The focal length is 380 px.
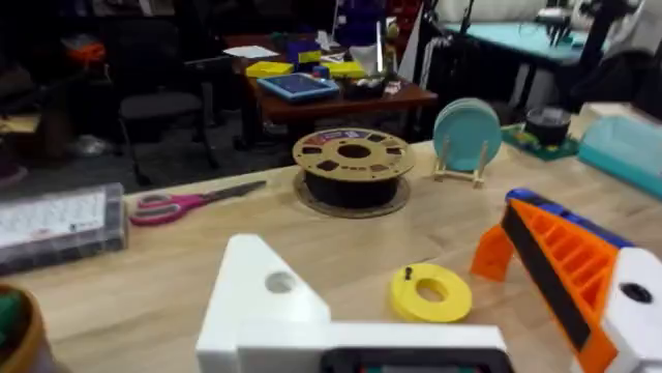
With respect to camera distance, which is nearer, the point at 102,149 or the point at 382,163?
the point at 382,163

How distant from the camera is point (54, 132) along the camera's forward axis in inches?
105.04

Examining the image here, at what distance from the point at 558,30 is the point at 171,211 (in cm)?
234.9

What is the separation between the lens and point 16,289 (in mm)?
292

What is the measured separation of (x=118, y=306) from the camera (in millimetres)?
405

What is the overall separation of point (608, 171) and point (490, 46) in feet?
5.173

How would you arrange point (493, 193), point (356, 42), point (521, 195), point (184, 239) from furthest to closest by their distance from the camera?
point (356, 42) > point (493, 193) > point (521, 195) > point (184, 239)

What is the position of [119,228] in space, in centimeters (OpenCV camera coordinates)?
(-26.4, 4.8, 47.7)

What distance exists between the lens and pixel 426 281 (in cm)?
44.1

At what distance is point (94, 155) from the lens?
272.8cm

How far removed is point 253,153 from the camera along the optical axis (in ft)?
9.314

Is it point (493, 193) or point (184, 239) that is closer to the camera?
point (184, 239)

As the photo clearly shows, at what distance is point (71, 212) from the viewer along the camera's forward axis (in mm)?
496

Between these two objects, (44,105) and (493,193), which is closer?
(493,193)

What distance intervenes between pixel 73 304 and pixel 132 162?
2261 mm

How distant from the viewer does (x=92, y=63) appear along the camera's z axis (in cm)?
289.1

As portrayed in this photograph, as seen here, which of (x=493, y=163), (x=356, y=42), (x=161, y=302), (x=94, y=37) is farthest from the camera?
(x=356, y=42)

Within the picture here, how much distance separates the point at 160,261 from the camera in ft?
1.541

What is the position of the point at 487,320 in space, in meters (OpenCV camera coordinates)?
(0.173, 0.141, 0.409)

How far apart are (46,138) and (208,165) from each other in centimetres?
112.9

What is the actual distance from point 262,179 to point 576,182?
22.44 inches

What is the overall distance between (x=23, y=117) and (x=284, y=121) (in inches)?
90.73

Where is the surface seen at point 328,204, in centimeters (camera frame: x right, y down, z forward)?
(0.0, 2.2, 59.0)
